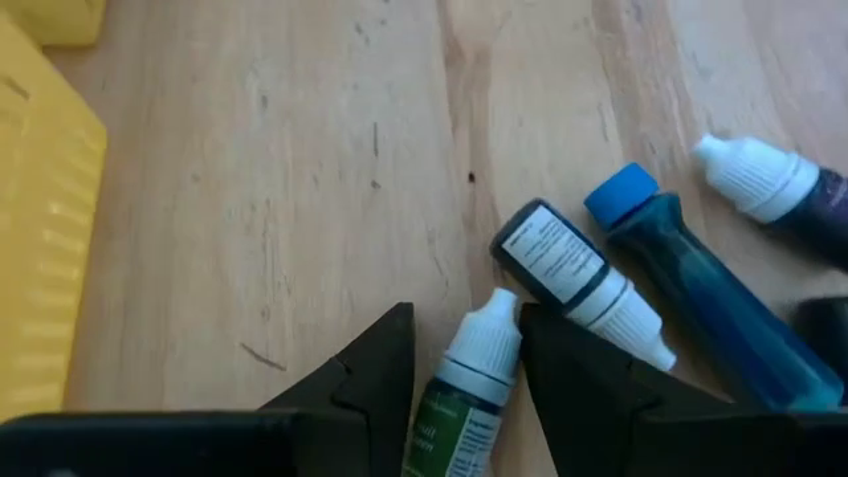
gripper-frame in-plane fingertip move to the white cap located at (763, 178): right: 2.6 inches / up: 1.4 inches
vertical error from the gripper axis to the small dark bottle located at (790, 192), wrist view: up: 1.3 inches
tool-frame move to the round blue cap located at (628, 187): right: 1.4 inches / up: 1.4 inches / back: 0.1 inches
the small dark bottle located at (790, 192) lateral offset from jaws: right: 2.8 inches
